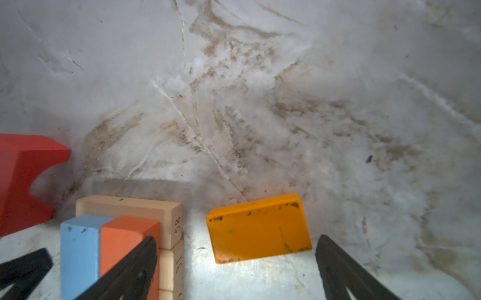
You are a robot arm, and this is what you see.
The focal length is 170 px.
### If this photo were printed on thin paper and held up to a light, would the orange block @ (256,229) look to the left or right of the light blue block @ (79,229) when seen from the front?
Right

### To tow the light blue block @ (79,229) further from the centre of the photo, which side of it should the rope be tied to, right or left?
Left

